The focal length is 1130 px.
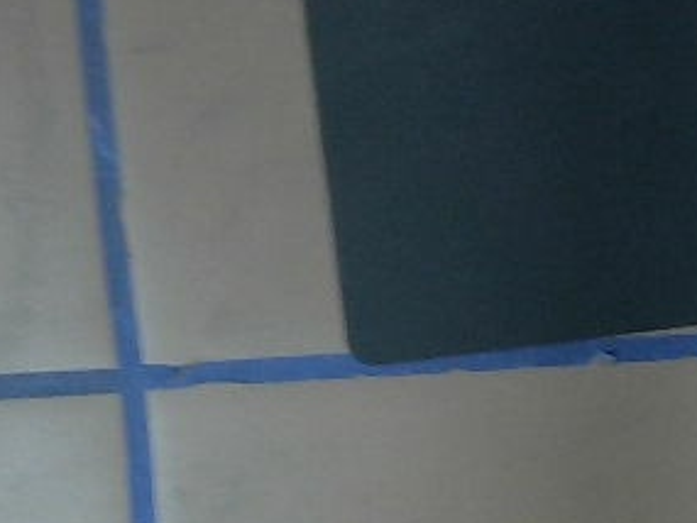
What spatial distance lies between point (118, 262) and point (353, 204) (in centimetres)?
9.0

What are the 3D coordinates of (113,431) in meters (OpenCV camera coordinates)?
(-0.090, 0.065, 0.433)

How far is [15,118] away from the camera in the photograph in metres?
0.417

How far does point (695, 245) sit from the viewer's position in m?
0.411

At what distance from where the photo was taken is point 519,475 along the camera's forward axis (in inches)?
16.86

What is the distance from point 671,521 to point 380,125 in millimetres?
189

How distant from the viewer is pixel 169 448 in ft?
1.420

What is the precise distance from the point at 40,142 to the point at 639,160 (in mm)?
215

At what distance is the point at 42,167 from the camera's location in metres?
0.419

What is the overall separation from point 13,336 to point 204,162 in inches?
3.87

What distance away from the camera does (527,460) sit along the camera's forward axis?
0.427 metres

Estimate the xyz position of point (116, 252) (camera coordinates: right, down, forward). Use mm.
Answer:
(-85, -3, 422)

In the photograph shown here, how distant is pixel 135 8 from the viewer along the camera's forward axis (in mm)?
408

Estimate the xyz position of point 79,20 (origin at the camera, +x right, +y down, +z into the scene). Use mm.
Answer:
(-94, -84, 410)

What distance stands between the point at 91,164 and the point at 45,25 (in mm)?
50

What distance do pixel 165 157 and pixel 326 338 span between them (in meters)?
0.088

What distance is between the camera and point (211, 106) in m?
0.412

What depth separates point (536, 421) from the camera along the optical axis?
424mm
